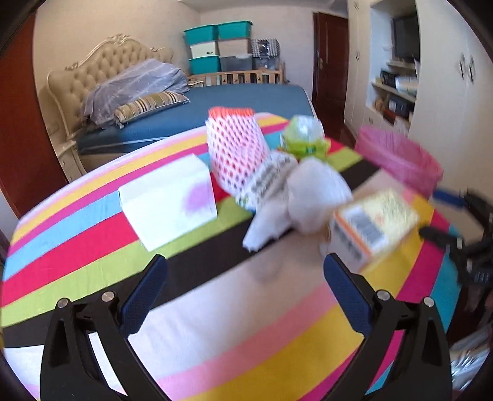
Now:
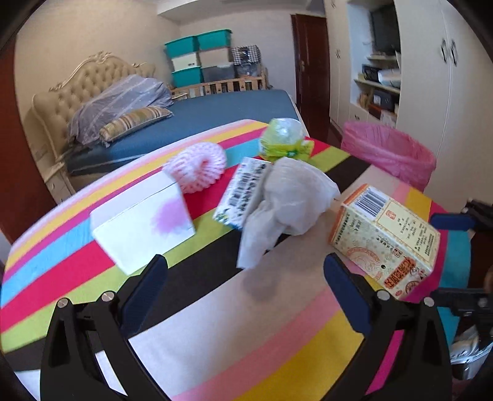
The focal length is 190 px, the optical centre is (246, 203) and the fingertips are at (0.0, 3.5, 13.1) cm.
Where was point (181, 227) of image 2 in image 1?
[205, 209]
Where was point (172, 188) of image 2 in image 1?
[203, 171]
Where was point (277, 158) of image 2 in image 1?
[298, 154]
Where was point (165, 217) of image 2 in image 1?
[192, 198]
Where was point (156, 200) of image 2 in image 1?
[187, 181]
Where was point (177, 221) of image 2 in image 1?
[202, 203]
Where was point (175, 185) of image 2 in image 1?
[205, 168]
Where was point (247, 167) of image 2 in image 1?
[272, 160]
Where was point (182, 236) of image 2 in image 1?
[205, 217]
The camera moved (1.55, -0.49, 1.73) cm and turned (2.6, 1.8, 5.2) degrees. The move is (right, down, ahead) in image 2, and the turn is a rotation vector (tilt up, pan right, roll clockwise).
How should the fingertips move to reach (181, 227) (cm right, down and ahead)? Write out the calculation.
Match in image 1: (205, 209)
Lens distortion: too large to triangulate
Estimated depth: about 17.7 cm
Right of the camera: about -6.3 cm
Down from the camera: about 2.4 cm
Offset = (right, down, depth) - fingertips = (-6.3, 2.4, 17.7) - (0.0, 3.5, 13.1) = (-6.3, -1.1, 4.6) cm
Between the fingers? no
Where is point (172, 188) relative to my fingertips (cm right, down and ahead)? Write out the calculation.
Match in image 1: (203, 171)
Lens distortion: too large to triangulate
Estimated depth: about 15.2 cm
Right of the camera: about -6.2 cm
Down from the camera: about -1.2 cm
Offset = (right, down, depth) - fingertips = (-6.2, -1.2, 15.2) - (0.0, 3.5, 13.1) = (-6.2, -4.7, 2.1) cm
Between the fingers? no
